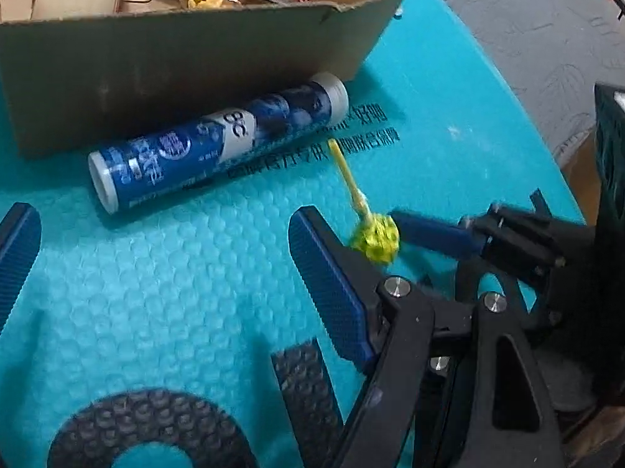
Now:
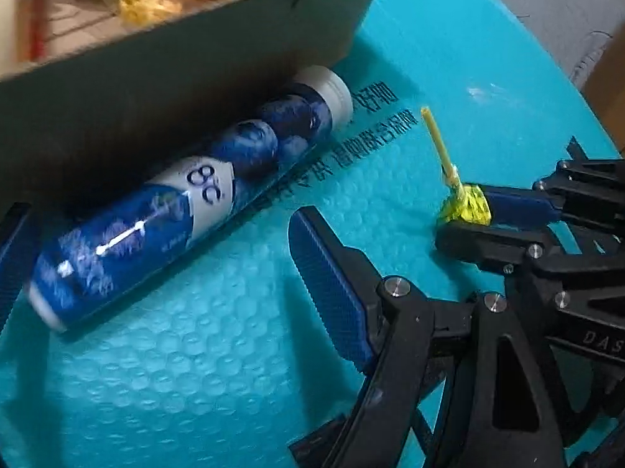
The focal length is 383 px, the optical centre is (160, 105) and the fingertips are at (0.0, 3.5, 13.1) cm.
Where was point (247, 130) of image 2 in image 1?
[269, 98]
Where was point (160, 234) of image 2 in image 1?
[200, 147]
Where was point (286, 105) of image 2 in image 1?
[299, 90]
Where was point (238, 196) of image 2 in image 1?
[257, 138]
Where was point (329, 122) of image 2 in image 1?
[329, 110]
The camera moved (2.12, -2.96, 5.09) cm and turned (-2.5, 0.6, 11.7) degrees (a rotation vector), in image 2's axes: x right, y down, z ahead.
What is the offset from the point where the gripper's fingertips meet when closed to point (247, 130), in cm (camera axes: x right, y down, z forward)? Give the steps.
In image 1: (269, 98)
Lens distortion: small
Without the rotation = (269, 98) rotated by (2.5, -0.6, -11.7) degrees = (260, 60)
Disparity in y = 60 − 130 = -70 px
Pixels from centre = 60 − 105 = -45 px
Depth = (focal length × move down − pixels from centre × move ahead) / disparity = (383 × (-2.96) − (-45) × 5.09) / (-70) = (-1133.68 − (-229.05)) / (-70) = -904.63 / (-70) = 12.9 cm
Right of the camera = (x − centre x) × depth / focal length = (247 − 160) × 12.9 / 383 = 2.9 cm
Down from the camera = (y − centre y) × depth / focal length = (130 − 105) × 12.9 / 383 = 0.8 cm
From the fingertips = (right, down, depth) − fingertips = (2.9, 0.8, 12.9) − (0.0, 3.5, 13.1) = (2.9, -2.7, -0.2) cm
Would closing now pinch that exact spot? no
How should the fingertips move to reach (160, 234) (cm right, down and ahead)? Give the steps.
In image 1: (200, 147)
Lens distortion: small
Without the rotation = (200, 147) rotated by (2.5, -0.6, -11.7) degrees = (202, 122)
Disparity in y = 122 − 234 = -112 px
Pixels from centre = 122 − 105 = 17 px
Depth = (focal length × move down − pixels from centre × move ahead) / disparity = (383 × (-2.96) − 17 × 5.09) / (-112) = (-1133.68 − 86.53) / (-112) = -1220.21 / (-112) = 10.9 cm
Right of the camera = (x − centre x) × depth / focal length = (160 − 160) × 10.9 / 383 = 0.0 cm
Down from the camera = (y − centre y) × depth / focal length = (234 − 105) × 10.9 / 383 = 3.7 cm
From the fingertips = (right, down, depth) − fingertips = (0.0, 3.7, 10.9) − (0.0, 3.5, 13.1) = (0.0, 0.2, -2.2) cm
Would closing now pinch that exact spot? yes
